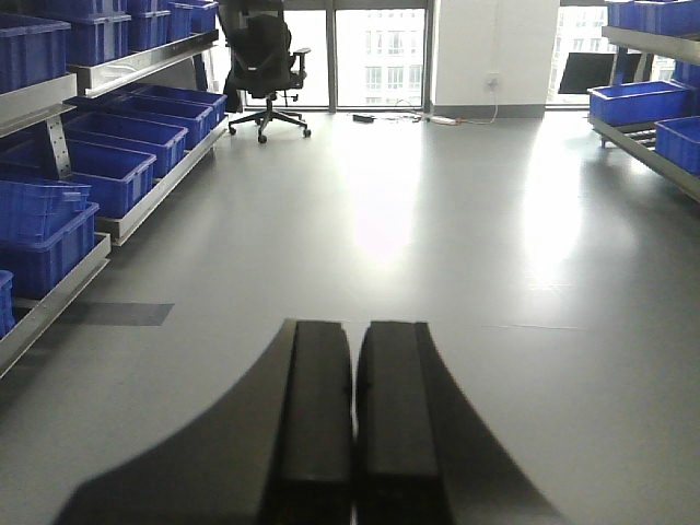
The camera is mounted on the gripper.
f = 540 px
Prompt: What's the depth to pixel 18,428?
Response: Approximately 4.5 ft.

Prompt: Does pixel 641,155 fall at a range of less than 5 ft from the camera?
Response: no

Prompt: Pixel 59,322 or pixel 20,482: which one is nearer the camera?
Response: Pixel 20,482, by the look of it.

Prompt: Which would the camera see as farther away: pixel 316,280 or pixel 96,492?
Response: I think pixel 316,280.

